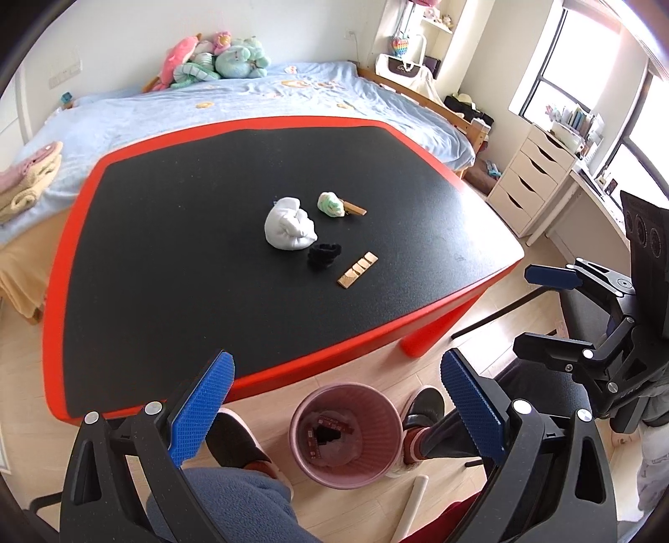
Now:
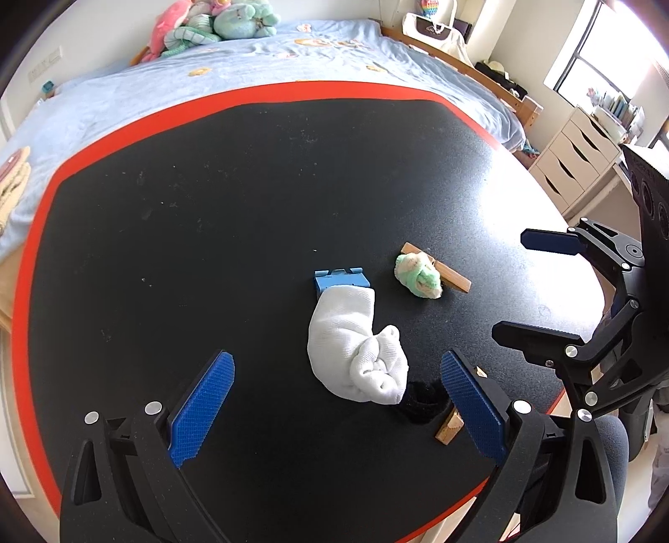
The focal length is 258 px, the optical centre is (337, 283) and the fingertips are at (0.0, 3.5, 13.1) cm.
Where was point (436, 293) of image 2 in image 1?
[340, 213]
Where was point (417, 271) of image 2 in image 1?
[328, 201]
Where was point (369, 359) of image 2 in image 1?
[290, 216]
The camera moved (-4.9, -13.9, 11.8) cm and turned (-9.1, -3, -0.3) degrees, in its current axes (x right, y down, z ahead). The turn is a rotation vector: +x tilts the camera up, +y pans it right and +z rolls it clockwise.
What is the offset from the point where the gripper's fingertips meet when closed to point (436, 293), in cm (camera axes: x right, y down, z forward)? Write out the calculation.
Same point in image 1: (340, 213)
Lens distortion: small
With the camera's turn undone = (340, 213) rotated by (9.1, 3, 0.3) degrees = (355, 166)
Disparity in y = 166 - 293 = -127 px
Pixels from centre = 166 - 283 = -117 px
Depth = (focal length * move down - pixels from centre * move ahead) / disparity = (258 * (-13.9) - (-117) * 11.8) / (-127) = (-3586.2 - (-1380.6)) / (-127) = -2205.6 / (-127) = 17.4 cm
Right of the camera: about 7.1 cm
Down from the camera: about 0.8 cm
Offset = (right, down, depth) - fingertips = (7.1, 0.8, 17.4) - (0.0, 3.5, 13.1) = (7.1, -2.7, 4.3) cm
Would closing now pinch that exact spot? no
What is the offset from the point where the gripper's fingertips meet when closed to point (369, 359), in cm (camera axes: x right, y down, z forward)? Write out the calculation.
Same point in image 1: (290, 216)
Lens distortion: small
With the camera's turn undone = (290, 216) rotated by (9.1, 3, 0.3) degrees = (302, 171)
Disparity in y = 171 - 359 = -188 px
Pixels from centre = 171 - 283 = -112 px
Depth = (focal length * move down - pixels from centre * move ahead) / disparity = (258 * (-13.9) - (-112) * 11.8) / (-188) = (-3586.2 - (-1321.6)) / (-188) = -2264.6 / (-188) = 12.0 cm
Right of the camera = (x - centre x) * depth / focal length = (369 - 337) * 12.0 / 258 = 1.5 cm
Down from the camera = (y - centre y) * depth / focal length = (359 - 283) * 12.0 / 258 = 3.5 cm
Offset = (right, down, depth) - fingertips = (1.5, 3.5, 12.0) - (0.0, 3.5, 13.1) = (1.5, 0.0, -1.1) cm
Would closing now pinch that exact spot? yes
